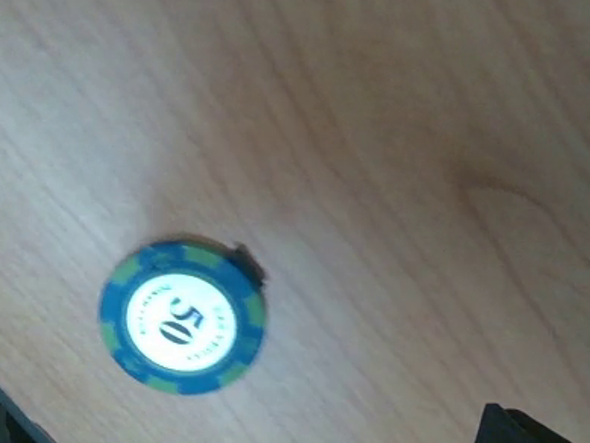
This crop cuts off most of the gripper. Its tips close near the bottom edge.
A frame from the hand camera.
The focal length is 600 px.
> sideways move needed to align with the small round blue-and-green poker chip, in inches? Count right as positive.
-0.6
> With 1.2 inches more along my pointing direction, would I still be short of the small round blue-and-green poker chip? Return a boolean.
true
